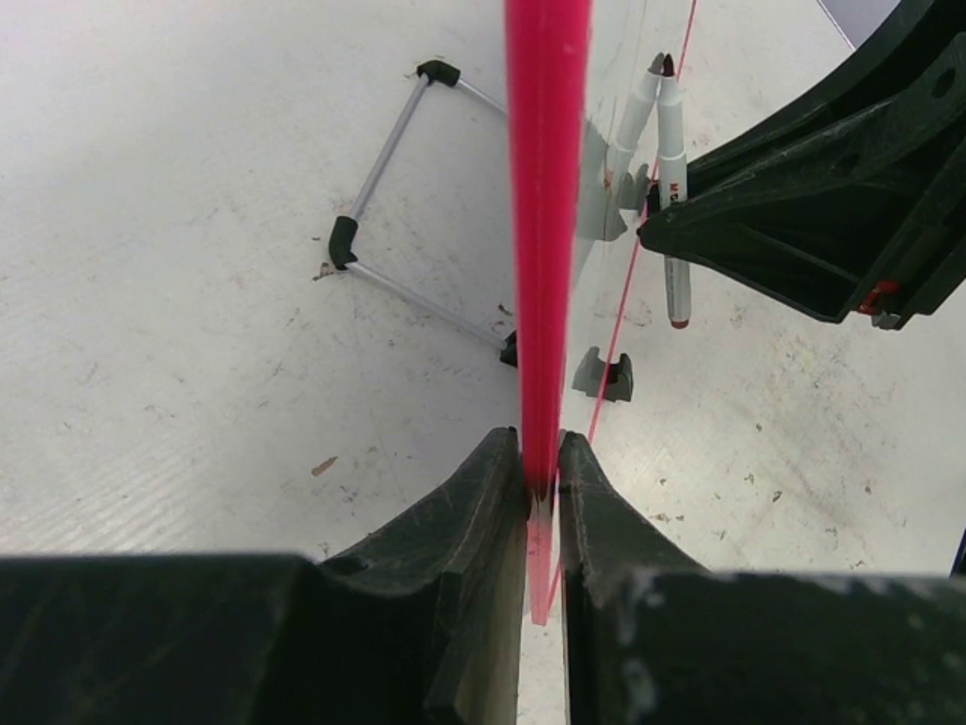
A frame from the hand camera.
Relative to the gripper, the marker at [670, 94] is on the right.
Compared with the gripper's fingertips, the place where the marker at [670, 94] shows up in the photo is higher.
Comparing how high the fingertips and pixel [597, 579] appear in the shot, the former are higher.
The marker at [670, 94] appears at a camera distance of 21.2 centimetres.
